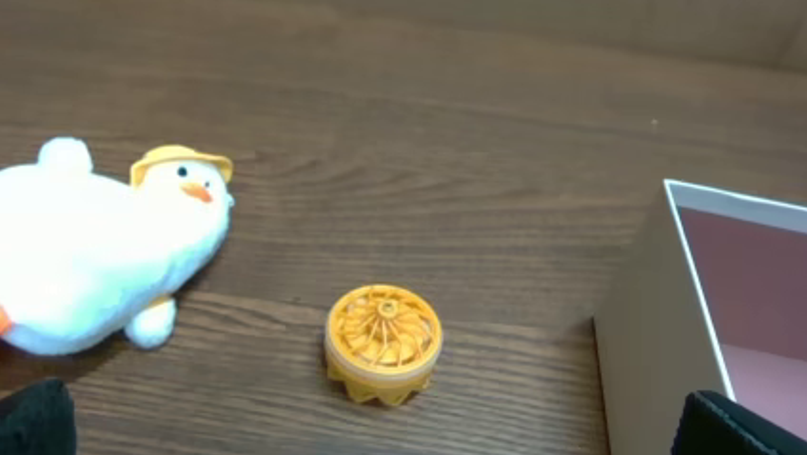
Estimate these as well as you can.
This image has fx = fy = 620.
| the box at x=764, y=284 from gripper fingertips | 10.5 inches. |
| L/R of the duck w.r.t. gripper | Left. |
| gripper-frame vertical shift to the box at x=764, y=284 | 3.7 inches down. |
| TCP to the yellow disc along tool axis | 5.9 inches. |
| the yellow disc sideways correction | 0.1 inches right. |
